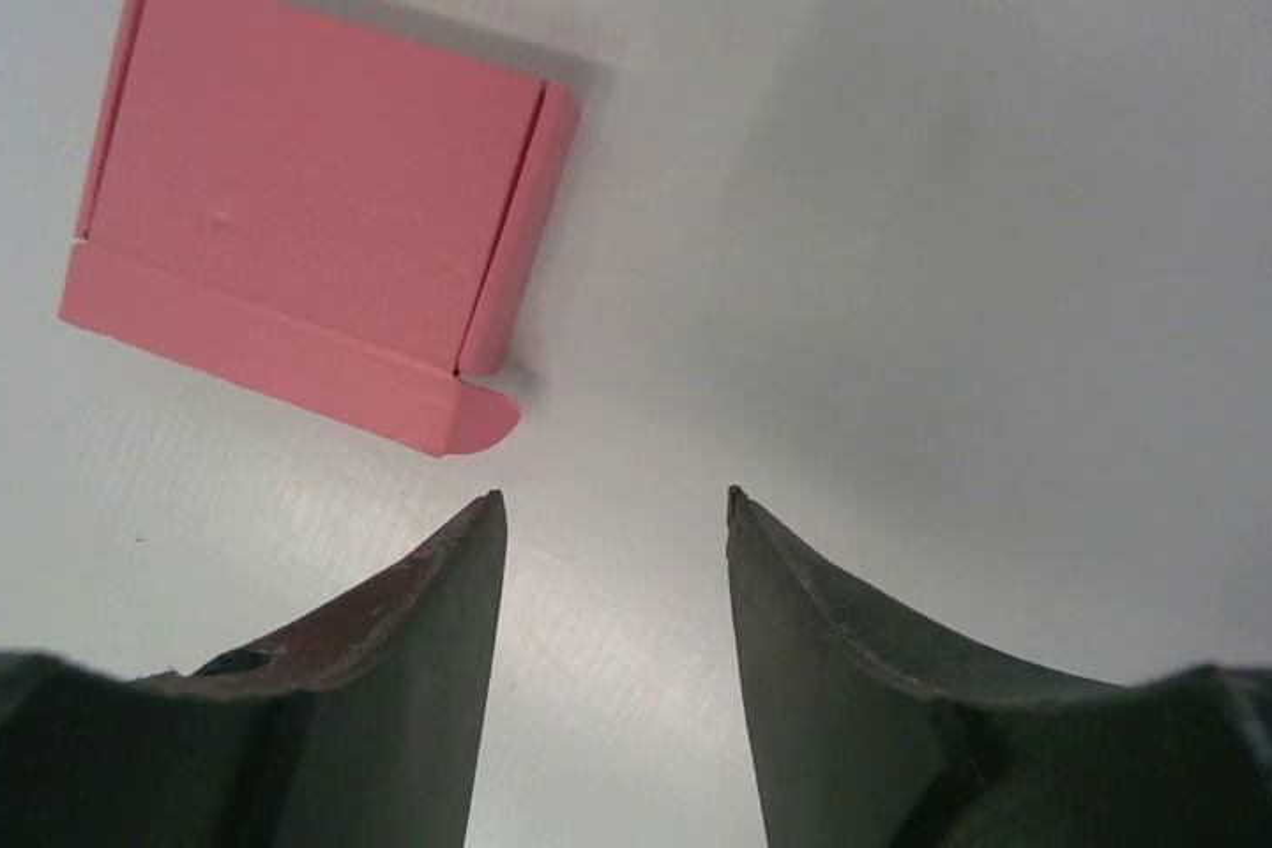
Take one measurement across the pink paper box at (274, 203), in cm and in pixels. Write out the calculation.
True size ≈ 12.9 cm
Edges: (93, 149), (525, 279)
Apparent size = √((525 - 93)² + (279 - 149)²) = 451 px
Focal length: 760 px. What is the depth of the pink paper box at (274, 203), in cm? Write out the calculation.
Depth = focal length × true size / apparent size = 760 × 12.9 / 451 = 21.7 cm
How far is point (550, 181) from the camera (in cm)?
21.6
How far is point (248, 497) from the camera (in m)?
0.249
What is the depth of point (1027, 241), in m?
0.209
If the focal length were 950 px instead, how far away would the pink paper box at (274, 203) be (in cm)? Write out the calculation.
Depth = focal length × true size / apparent size = 950 × 12.9 / 451 = 27.2 cm
